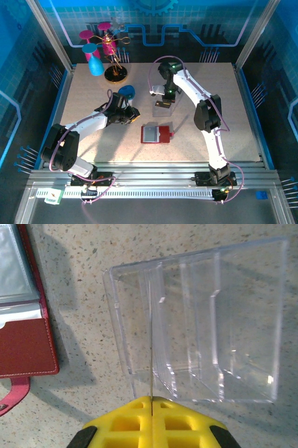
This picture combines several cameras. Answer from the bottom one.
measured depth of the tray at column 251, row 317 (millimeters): 168
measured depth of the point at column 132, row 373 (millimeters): 193
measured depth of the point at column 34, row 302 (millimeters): 168
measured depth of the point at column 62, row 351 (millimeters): 189
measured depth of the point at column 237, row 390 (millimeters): 193
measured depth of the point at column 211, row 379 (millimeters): 189
